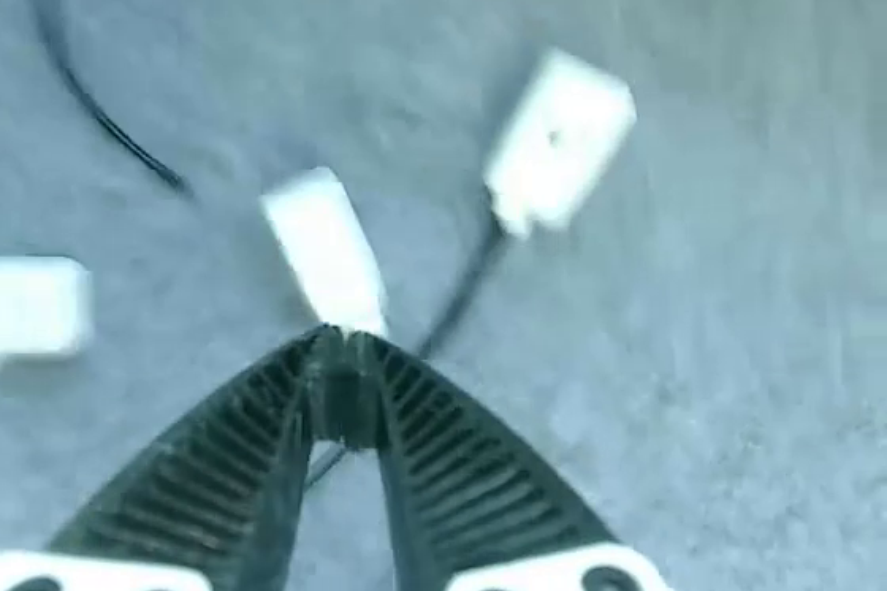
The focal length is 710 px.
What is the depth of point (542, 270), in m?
0.251
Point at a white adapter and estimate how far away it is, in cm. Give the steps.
Location: (325, 244)
Endpoints: (295, 277), (369, 243)
Size in the image = √((369 − 295)² + (277 − 243)²) = 81 px
Physical size ≈ 2.8 cm
Distance from the camera = focal length × physical size / size in the image = 710 × 2.8 / 81 = 24.5 cm
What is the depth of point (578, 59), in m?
0.246
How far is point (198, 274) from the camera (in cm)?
25.6
